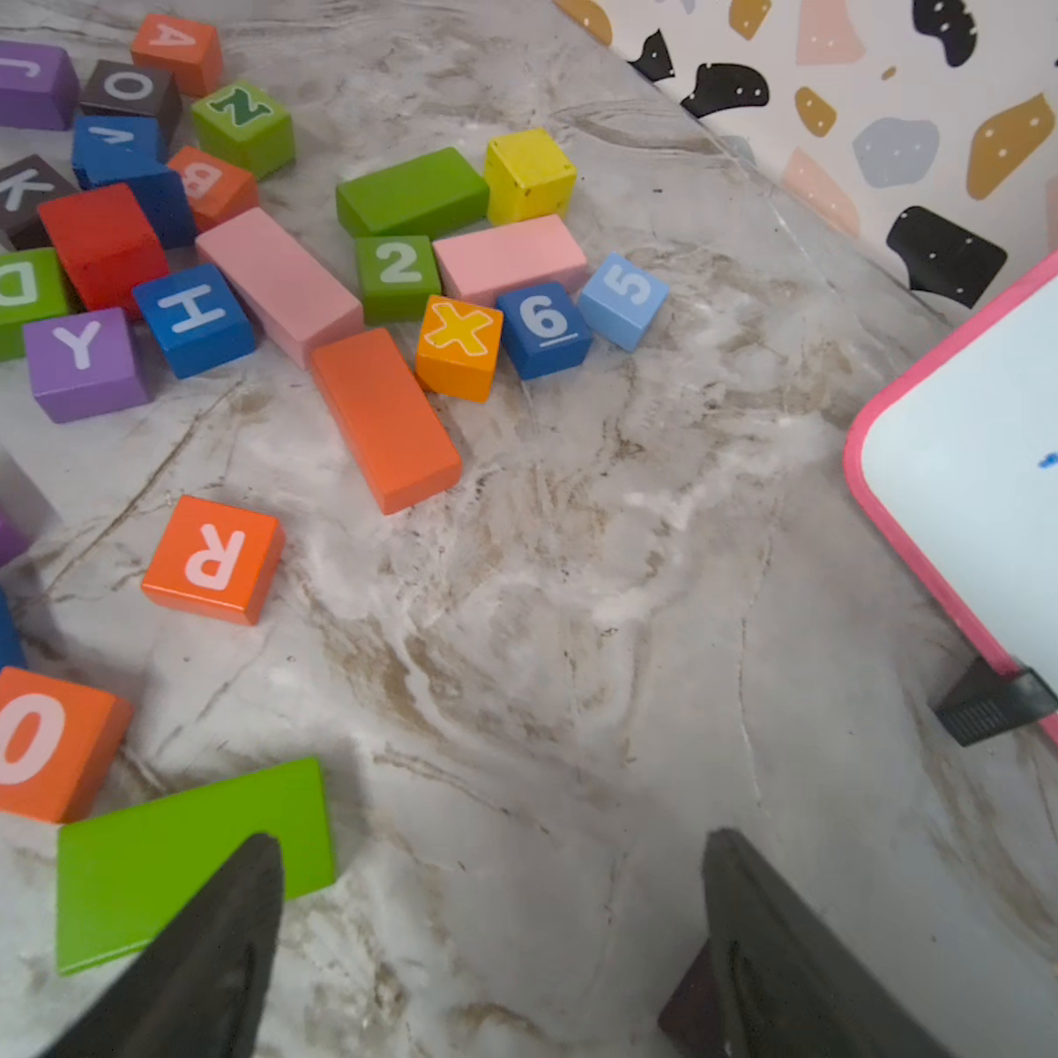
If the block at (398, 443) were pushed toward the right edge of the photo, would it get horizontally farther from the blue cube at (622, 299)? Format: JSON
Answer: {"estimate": "no"}
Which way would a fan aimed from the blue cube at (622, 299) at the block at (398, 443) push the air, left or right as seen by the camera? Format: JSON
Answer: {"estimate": "left"}
